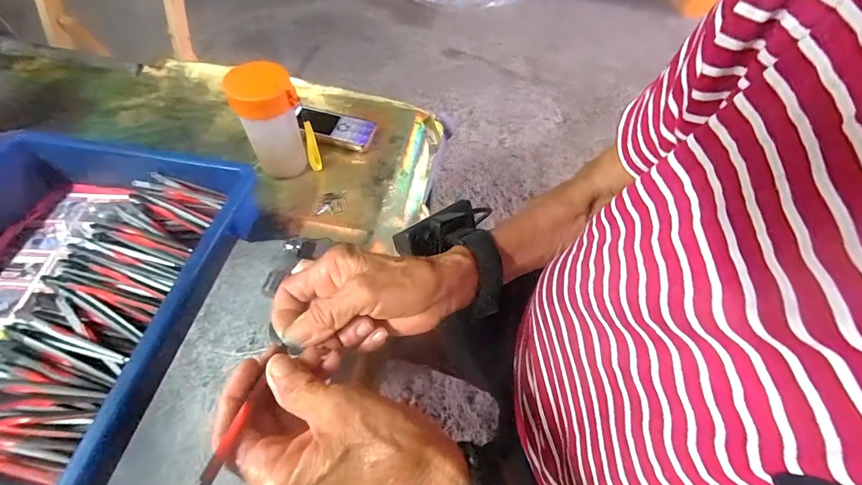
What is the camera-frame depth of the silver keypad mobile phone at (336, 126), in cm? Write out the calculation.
Edges: (297, 117), (374, 134)
Actual span across the view ≈ 11.5 cm
Span in the image = √((374 − 297)² + (134 − 117)²) = 79 px
Focal length ≈ 390 px
Distance = focal length × actual span ÷ span in the image = 390 × 11.5 ÷ 79 = 56.8 cm
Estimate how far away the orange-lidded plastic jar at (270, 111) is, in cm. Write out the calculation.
Edges: (247, 61), (294, 176)
Actual span across the view ≈ 15.1 cm
Span in the image = √((294 − 247)² + (176 − 61)²) = 124 px
Distance = focal length × actual span ÷ span in the image = 390 × 15.1 ÷ 124 = 47.5 cm
